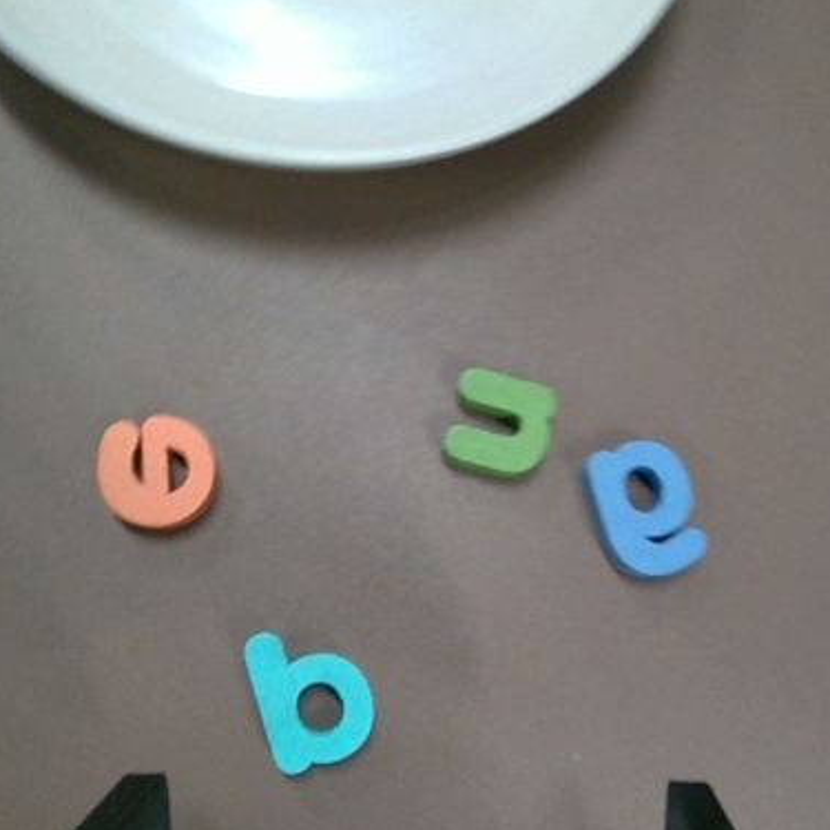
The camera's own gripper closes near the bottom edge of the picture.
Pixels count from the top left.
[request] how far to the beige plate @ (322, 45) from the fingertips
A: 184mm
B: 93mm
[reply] A
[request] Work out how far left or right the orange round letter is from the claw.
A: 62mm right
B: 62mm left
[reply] B
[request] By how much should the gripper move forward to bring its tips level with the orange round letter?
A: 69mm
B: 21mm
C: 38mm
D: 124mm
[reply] C
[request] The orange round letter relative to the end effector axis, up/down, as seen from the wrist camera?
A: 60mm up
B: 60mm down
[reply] A
